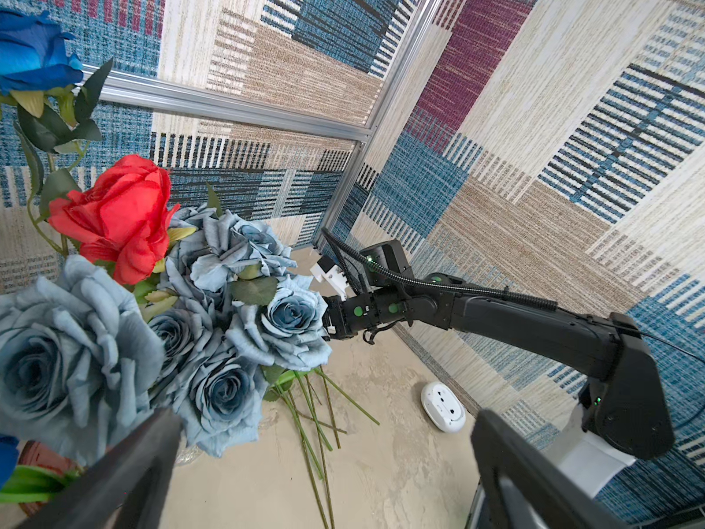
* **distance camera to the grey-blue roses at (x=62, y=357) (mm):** 138
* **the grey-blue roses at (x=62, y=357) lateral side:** left
